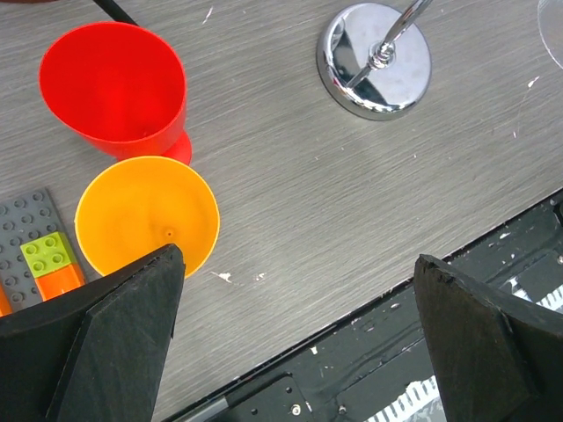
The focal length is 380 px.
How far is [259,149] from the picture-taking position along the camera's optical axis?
429mm

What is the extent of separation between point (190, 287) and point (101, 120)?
0.593 ft

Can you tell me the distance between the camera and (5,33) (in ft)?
1.301

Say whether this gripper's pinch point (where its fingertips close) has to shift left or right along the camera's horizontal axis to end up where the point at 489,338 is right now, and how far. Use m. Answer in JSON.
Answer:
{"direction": "right", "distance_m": 0.041}

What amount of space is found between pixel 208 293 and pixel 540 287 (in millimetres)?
419

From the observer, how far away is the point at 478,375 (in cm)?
9.0

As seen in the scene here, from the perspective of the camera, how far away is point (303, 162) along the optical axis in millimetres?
436

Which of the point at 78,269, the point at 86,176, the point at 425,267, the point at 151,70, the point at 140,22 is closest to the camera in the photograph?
the point at 425,267

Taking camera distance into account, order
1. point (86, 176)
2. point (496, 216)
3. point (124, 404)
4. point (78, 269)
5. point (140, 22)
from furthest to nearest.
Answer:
point (496, 216)
point (140, 22)
point (86, 176)
point (78, 269)
point (124, 404)

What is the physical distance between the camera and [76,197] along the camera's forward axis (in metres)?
0.390

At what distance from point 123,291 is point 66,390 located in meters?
0.028

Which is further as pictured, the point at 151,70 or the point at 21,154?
the point at 21,154

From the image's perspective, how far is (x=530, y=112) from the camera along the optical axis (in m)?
0.506

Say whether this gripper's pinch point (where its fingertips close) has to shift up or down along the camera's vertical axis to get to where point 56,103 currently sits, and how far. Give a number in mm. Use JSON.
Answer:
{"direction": "up", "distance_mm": 87}

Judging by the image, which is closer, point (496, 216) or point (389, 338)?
point (389, 338)

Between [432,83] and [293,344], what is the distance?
0.367m

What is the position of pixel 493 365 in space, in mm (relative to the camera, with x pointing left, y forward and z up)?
(-49, 83, -35)

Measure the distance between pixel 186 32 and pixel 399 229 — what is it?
1.090ft

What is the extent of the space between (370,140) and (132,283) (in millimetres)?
394

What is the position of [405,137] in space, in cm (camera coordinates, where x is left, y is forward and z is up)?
(-15.6, 46.4, 9.2)

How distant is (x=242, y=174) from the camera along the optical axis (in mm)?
422

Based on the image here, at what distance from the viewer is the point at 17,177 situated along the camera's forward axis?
382 millimetres

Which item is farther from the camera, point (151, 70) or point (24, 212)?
point (24, 212)

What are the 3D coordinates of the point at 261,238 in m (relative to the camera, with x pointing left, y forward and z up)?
(0.021, 0.417, -0.030)

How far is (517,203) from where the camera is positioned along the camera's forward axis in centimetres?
48.3

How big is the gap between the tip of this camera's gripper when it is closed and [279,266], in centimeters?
27.1

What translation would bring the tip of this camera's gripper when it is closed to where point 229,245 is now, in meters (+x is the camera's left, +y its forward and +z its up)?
(0.062, 0.261, -0.018)
